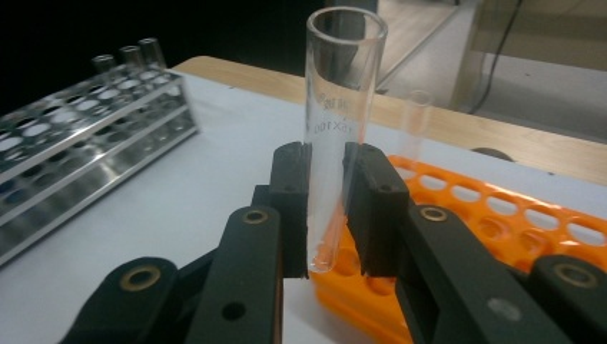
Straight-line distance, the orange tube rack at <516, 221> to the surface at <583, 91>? Approximately 1.966 m.
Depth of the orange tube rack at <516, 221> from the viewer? I'd say 0.193 m.
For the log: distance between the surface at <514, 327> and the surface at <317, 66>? Looks like 0.057 m.
